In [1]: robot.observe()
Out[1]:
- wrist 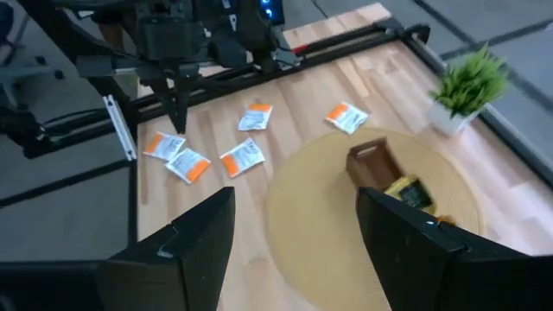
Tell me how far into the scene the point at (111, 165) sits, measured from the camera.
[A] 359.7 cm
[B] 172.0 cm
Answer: [B] 172.0 cm
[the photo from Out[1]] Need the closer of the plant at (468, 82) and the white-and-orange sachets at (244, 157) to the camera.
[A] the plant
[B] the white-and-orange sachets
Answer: [A] the plant
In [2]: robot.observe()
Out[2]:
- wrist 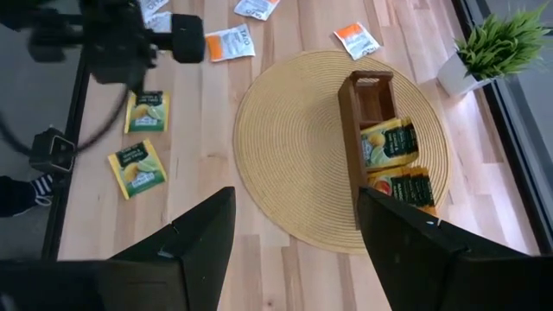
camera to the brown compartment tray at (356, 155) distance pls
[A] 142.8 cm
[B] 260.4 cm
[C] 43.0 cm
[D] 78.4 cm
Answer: [C] 43.0 cm
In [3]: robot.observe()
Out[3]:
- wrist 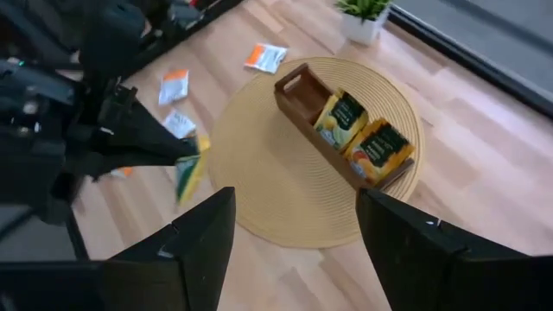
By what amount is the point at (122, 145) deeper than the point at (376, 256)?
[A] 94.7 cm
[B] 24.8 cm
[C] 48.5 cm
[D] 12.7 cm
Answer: [D] 12.7 cm
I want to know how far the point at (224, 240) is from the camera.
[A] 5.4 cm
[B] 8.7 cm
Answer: [B] 8.7 cm
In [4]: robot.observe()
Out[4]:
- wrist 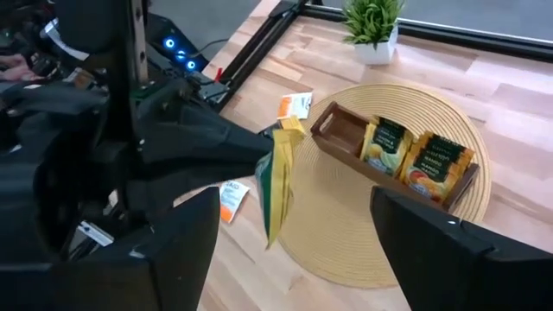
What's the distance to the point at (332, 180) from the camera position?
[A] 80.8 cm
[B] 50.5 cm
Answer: [B] 50.5 cm
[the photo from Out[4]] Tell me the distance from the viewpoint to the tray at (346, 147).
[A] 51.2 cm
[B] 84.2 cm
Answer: [A] 51.2 cm
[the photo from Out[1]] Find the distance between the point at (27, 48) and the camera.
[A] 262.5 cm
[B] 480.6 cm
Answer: [A] 262.5 cm
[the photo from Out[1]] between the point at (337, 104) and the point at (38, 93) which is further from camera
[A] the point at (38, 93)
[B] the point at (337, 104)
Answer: [A] the point at (38, 93)
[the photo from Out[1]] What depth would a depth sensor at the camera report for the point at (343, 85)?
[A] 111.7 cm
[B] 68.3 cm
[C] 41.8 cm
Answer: [B] 68.3 cm
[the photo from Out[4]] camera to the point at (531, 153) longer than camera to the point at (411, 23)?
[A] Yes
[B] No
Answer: [B] No
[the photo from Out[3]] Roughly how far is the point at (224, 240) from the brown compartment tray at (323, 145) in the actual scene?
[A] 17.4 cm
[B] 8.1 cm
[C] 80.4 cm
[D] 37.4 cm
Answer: [D] 37.4 cm
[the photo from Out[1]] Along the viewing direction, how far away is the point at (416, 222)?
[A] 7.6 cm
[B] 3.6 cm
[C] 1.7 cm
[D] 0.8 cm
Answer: [A] 7.6 cm
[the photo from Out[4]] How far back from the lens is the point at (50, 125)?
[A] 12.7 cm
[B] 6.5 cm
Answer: [A] 12.7 cm
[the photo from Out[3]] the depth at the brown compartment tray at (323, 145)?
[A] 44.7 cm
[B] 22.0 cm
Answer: [A] 44.7 cm
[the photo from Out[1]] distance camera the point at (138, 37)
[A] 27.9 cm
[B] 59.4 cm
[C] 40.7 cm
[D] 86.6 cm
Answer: [A] 27.9 cm
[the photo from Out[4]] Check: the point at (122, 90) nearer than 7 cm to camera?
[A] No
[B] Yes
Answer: [A] No
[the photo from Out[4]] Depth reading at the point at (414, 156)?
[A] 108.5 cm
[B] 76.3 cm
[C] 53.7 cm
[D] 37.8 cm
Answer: [D] 37.8 cm
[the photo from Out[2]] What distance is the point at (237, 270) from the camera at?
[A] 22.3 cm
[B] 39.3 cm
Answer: [B] 39.3 cm
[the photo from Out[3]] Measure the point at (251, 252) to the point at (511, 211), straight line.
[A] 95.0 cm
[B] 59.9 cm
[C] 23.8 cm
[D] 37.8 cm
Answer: [D] 37.8 cm
